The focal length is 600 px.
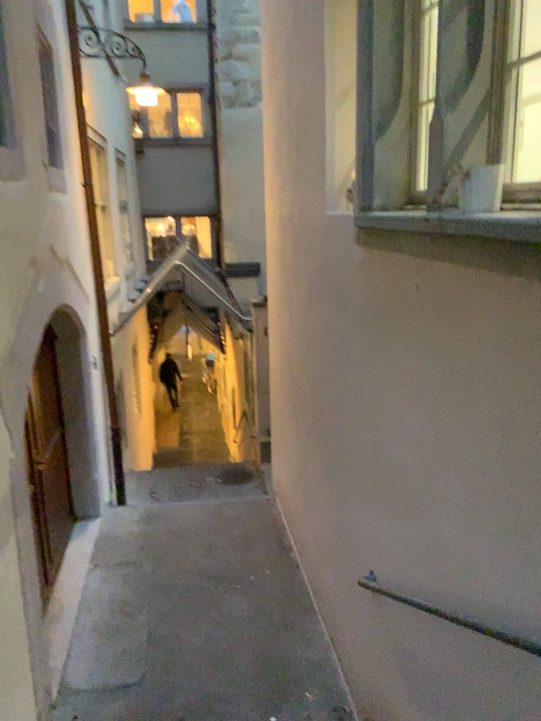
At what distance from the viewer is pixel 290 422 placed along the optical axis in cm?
495

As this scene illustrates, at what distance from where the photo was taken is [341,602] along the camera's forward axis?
3.56 meters

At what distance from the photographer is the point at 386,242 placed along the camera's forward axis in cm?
250

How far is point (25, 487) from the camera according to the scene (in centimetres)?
288

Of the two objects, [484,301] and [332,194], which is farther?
[332,194]

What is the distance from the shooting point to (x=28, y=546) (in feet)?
9.45

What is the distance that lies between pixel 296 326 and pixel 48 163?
2.03m

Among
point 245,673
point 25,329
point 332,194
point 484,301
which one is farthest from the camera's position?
point 245,673

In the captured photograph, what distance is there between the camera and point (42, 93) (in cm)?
382

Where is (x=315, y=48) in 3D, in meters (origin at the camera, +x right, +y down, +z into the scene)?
(0.27, -1.77, 3.46)

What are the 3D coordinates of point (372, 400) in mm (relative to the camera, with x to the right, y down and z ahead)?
(481, 222, 2801)

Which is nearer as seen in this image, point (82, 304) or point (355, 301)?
point (355, 301)

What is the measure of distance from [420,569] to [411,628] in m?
0.31

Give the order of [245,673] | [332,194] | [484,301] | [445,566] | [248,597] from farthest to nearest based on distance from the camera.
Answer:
[248,597]
[245,673]
[332,194]
[445,566]
[484,301]

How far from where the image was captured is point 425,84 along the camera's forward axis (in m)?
2.60

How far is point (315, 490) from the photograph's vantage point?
13.8ft

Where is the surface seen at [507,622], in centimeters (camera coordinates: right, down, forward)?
(65, 74, 164)

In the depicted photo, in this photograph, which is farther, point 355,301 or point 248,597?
point 248,597

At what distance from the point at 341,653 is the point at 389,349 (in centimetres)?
215

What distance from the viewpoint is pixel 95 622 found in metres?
4.21

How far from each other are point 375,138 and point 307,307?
1.57m

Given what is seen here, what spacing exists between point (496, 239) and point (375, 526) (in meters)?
1.73

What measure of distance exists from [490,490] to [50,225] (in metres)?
3.20
